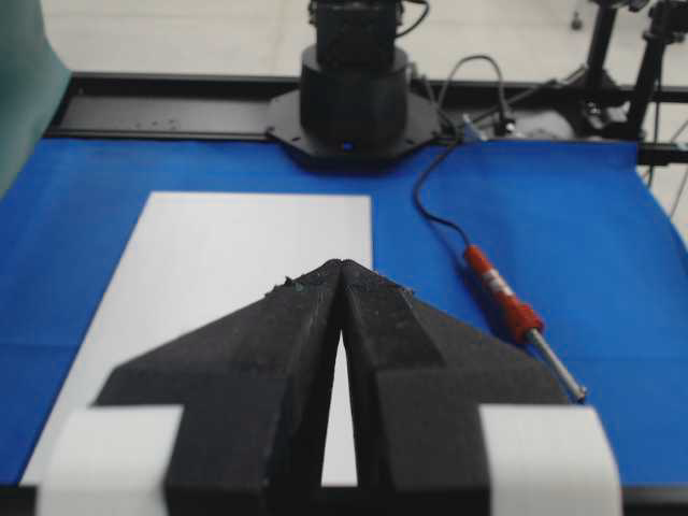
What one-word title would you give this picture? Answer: Workbench
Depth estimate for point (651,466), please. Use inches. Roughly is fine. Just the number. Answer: 15
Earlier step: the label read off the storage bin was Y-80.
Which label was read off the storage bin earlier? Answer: Y-80
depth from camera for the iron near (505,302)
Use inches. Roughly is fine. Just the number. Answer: 18
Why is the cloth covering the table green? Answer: It's not green, it's blue.
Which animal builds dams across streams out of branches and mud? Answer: The beaver
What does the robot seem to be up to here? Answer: It may be about to pick up the corded tool lying on the table, though it isn't holding anything yet.
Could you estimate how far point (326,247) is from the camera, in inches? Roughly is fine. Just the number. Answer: 21
